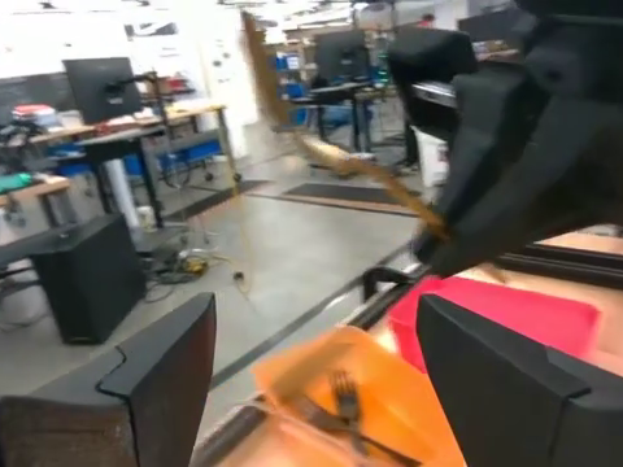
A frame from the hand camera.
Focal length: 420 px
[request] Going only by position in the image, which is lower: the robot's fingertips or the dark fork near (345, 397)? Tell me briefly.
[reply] In the image, the dark fork near (345, 397) appears lower than the robot's fingertips.
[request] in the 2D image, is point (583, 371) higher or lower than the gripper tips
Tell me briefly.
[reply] Point (583, 371) is lower in the 2D image.
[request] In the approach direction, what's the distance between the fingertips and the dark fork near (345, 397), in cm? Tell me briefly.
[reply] Roughly 26.6 centimetres ahead of the tips.
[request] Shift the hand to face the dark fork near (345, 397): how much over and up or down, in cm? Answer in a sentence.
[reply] It needs 5.9 centimetres right and 25.8 centimetres down.
